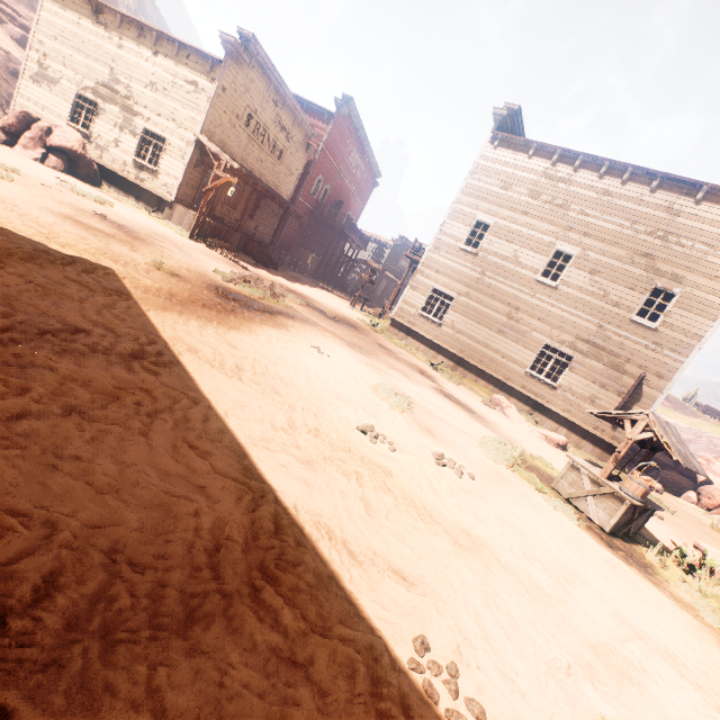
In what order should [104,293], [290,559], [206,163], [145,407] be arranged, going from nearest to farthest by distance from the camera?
[290,559] < [145,407] < [104,293] < [206,163]

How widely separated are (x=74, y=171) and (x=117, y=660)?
20.0m

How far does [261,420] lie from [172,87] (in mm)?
18923

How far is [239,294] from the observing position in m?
9.90

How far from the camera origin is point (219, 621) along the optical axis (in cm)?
195

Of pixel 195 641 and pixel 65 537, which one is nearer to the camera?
pixel 195 641

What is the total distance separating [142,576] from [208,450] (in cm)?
132

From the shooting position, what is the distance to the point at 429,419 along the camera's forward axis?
7.69 m

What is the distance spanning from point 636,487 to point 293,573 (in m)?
6.95

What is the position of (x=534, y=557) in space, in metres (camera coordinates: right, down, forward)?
(2.09, 2.35, 4.29)

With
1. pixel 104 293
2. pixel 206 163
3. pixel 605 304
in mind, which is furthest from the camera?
pixel 206 163

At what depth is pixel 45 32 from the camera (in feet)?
55.6

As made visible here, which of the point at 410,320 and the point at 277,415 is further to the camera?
the point at 410,320

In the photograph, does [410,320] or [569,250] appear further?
[410,320]

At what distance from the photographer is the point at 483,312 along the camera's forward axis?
1750 cm

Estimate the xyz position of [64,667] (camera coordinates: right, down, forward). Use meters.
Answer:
(-1.22, 1.27, 1.48)

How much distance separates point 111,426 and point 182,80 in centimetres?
1926

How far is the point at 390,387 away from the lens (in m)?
8.49

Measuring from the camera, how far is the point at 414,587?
288 centimetres

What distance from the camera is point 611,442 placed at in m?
14.7

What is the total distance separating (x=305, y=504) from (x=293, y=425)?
1393 mm

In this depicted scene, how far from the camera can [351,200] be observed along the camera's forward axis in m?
37.1

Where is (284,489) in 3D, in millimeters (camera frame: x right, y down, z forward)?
(-680, 1163, 3223)
